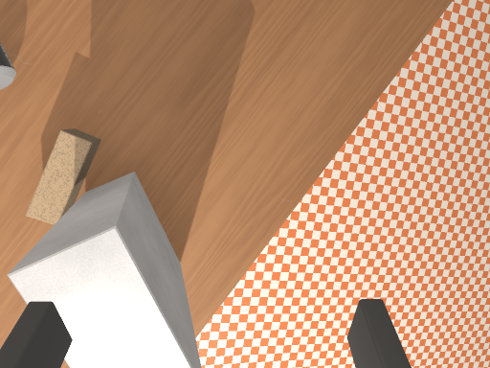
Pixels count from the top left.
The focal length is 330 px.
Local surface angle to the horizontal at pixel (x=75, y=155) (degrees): 0 deg
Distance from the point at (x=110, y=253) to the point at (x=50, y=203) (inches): 5.5 inches
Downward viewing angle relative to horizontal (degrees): 71 deg
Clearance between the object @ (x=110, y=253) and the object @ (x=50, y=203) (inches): 0.2 inches
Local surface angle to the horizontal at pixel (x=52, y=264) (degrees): 0 deg
